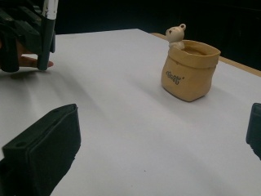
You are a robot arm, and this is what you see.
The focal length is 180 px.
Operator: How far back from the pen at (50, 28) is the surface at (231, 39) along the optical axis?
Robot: 1245 mm
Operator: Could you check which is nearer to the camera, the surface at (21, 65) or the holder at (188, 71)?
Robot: The holder at (188, 71)
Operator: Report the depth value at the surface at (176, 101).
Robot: 283 mm
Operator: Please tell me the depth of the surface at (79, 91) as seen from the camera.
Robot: 293 mm
